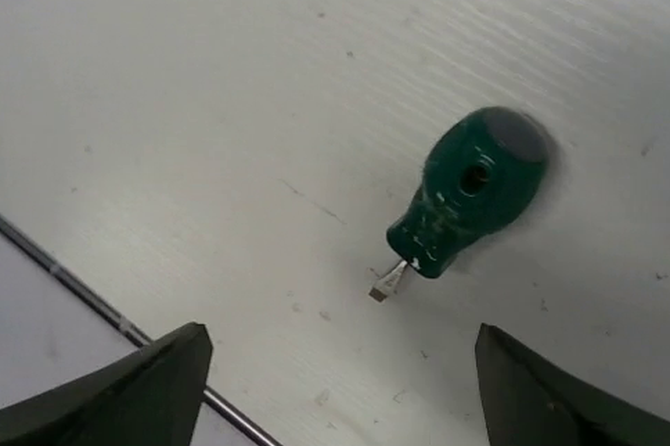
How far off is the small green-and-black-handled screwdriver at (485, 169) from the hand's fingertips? My estimate: 63 mm.
